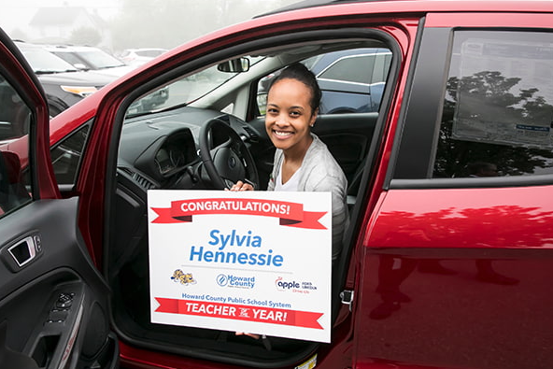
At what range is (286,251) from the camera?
142cm

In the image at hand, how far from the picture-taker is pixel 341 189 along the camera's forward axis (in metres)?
1.58

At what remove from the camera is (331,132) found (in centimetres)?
315

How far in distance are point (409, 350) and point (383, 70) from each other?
231 centimetres

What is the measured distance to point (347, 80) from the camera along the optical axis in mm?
3370

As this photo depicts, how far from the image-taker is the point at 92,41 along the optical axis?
4794 centimetres

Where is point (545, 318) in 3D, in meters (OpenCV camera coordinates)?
(0.67, 0.33, 1.13)

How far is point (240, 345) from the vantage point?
5.74 feet

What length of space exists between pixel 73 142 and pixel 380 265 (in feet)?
3.99

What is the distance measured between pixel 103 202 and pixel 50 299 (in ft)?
1.56

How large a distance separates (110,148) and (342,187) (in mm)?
864

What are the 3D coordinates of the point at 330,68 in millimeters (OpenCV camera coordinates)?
(380, -818, 3251)

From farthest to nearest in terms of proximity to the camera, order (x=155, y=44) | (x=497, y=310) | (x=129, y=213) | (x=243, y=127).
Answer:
(x=155, y=44)
(x=243, y=127)
(x=129, y=213)
(x=497, y=310)

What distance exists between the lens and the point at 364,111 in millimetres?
3275

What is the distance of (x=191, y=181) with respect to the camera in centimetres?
214

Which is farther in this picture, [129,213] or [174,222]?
[129,213]

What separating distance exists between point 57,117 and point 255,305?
41.7 inches

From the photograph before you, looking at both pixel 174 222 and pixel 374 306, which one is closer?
pixel 374 306

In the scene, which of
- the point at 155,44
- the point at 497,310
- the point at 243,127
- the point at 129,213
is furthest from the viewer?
the point at 155,44

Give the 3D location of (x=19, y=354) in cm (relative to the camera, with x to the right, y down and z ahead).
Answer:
(-64, 42, 115)

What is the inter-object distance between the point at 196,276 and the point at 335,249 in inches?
18.7

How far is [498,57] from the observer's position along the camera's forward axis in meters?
1.22
